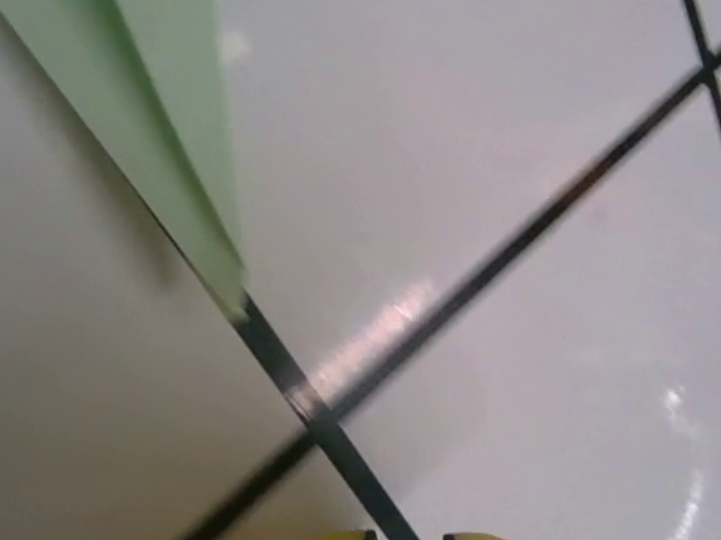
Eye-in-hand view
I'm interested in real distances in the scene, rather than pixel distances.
Let me check the distance from the point at <364, 228> to the point at <559, 129>. Tell me briefly.
=> It's about 4.0 centimetres.
How far away from the viewer does the point at <559, 129> sit? Tell me briefly.
=> Around 11.6 centimetres.
Is the point at <503, 271> more than 17 centimetres from where the picture was taken? True or false?
=> false
Let me check the distance from the point at <503, 271> to the point at <82, 461>. Tell me briefly.
=> Approximately 6.6 centimetres.
